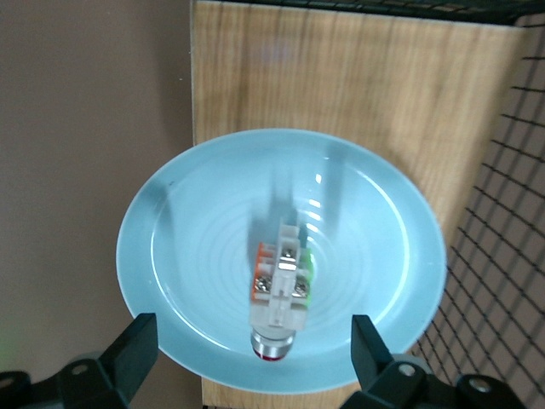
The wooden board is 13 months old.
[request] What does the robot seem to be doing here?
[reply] It seems to be reaching to pick up a small part or to have just put it down.
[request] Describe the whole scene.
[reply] A light blue dish sits on a light wooden surface with a small clear and metal part inside it. Two black gripper fingers reach in from the bottom of the view. Black wire mesh runs along the right side, and a plain brownish surface is on the left.
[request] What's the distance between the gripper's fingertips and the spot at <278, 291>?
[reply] 2.7 centimeters.
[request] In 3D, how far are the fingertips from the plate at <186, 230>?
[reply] 7.1 centimeters.
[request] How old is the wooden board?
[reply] 13 months
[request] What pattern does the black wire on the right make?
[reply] A grid of crossing wires
